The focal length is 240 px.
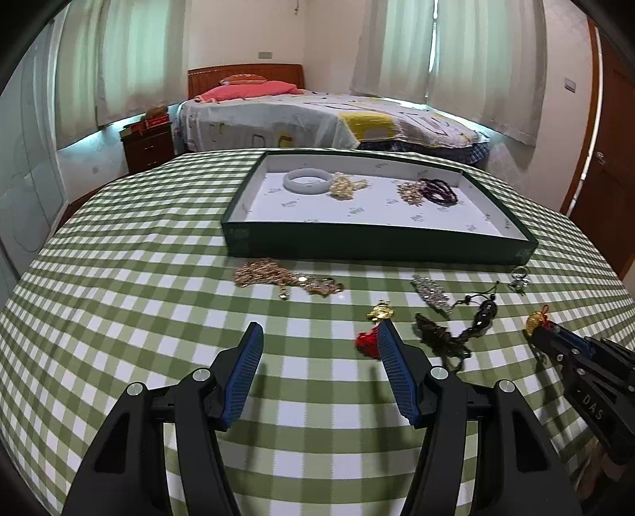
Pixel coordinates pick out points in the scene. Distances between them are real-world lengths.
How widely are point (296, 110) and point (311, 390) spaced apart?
74.5 cm

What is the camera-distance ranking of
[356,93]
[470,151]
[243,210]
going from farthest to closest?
[356,93] → [470,151] → [243,210]

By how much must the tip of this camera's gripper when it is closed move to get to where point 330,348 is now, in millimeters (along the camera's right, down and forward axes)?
(6, 16, 14)

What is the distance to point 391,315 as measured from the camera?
164 mm

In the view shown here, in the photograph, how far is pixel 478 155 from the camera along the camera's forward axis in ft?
3.974

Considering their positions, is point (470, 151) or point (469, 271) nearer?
point (469, 271)

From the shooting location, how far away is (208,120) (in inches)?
44.85

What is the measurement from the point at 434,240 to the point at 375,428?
15.3 cm

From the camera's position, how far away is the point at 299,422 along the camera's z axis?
0.354 ft

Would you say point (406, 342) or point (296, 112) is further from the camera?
point (296, 112)

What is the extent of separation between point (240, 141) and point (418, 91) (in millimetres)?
1467

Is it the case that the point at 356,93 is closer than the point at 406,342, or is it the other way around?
the point at 406,342

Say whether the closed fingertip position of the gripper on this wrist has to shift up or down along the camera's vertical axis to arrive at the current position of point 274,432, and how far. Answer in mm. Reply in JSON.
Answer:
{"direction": "down", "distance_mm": 51}

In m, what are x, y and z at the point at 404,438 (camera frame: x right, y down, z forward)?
(0.045, 0.092, 0.100)

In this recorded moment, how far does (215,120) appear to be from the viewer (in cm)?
106.5

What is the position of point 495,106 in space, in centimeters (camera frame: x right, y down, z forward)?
(117.9, -107.8, 105.0)

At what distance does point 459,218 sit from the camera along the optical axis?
0.918 ft

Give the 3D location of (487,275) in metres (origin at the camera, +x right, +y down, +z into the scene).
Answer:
(0.167, 0.009, 0.202)

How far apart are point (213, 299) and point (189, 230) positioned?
10.8cm

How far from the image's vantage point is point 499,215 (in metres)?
0.264

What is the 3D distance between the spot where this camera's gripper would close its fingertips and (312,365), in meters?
0.024

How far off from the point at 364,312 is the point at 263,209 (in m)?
0.165

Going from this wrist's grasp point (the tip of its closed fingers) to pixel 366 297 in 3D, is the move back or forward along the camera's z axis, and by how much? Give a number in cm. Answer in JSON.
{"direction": "forward", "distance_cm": 4.6}

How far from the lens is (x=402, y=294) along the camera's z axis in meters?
0.180

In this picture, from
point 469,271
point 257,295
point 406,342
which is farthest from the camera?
point 469,271

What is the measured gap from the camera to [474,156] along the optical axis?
1209 millimetres

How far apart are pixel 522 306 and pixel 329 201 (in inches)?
9.53
